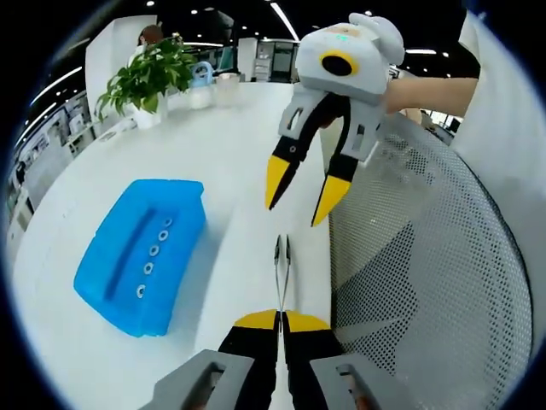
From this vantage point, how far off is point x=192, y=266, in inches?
The camera is 6.9 in from point x=192, y=266.
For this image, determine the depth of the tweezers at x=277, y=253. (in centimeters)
Roughly 19.8 cm.
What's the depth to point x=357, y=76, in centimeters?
Approximately 9.4 cm.
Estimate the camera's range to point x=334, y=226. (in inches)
About 9.5 in.
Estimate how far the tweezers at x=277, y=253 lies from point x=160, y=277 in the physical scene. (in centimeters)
It's about 12.4 cm.
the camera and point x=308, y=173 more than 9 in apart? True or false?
True.
